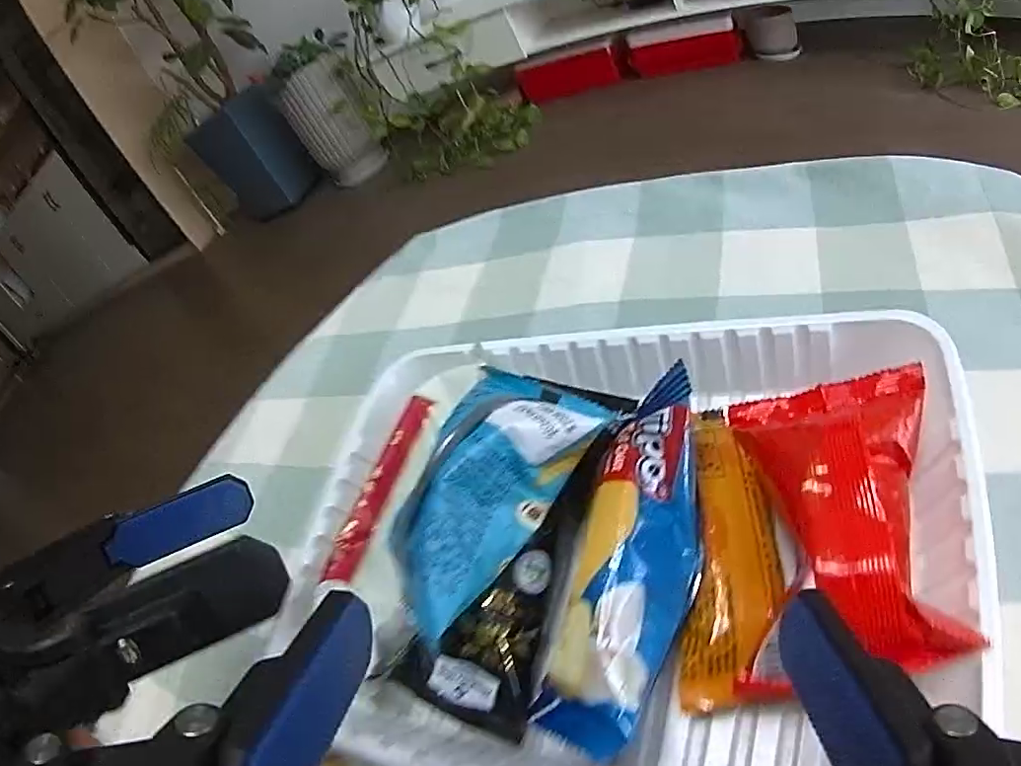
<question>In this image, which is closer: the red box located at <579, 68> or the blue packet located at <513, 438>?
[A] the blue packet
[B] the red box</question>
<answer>[A]</answer>
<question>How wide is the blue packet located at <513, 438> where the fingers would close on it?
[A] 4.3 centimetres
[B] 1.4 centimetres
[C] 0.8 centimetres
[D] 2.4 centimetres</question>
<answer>[A]</answer>
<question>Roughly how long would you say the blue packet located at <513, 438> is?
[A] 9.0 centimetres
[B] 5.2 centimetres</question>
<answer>[A]</answer>
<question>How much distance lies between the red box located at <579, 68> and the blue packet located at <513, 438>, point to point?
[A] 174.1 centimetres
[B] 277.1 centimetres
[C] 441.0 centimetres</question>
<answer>[A]</answer>
